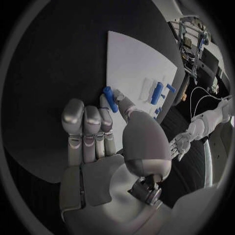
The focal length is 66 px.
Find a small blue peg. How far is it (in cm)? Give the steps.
Position in the image: (109, 99)
Endpoints: (105, 87), (117, 111)
Span in the image = √((117 - 105)² + (111 - 87)²) = 27 px
True span ≈ 5.7 cm
Distance from the camera = focal length · true span / span in the image = 66 · 5.7 / 27 = 13.9 cm
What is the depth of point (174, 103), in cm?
103.4
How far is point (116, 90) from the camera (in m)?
0.132
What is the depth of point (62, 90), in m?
0.083
